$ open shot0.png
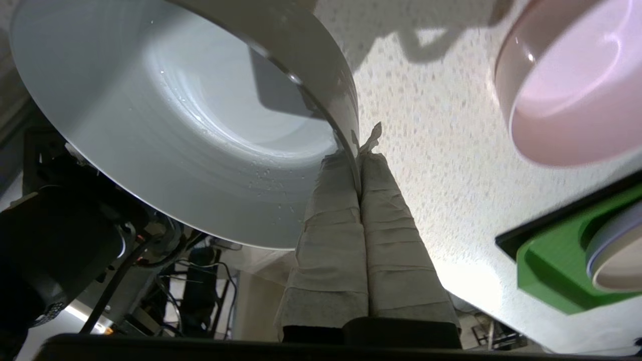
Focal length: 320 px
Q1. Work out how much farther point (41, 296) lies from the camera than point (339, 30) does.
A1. about 4.6 centimeters

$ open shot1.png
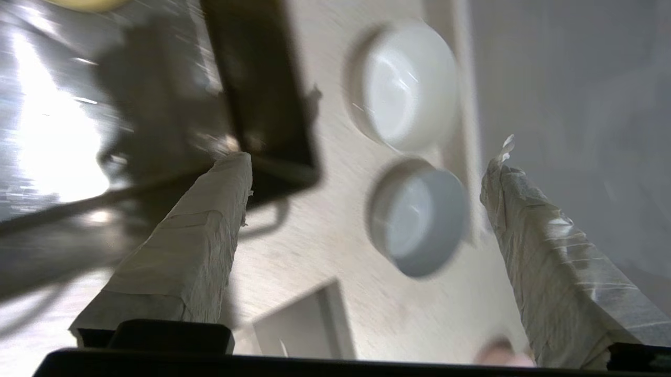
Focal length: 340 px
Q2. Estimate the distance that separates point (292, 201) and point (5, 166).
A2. about 32.0 centimeters

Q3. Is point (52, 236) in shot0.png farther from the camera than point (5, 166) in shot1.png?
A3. no

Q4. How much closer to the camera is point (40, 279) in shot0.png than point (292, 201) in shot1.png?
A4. 9.7 centimeters

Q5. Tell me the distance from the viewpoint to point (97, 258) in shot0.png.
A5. about 27.2 centimeters

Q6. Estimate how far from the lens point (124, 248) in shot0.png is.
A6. about 29.6 centimeters

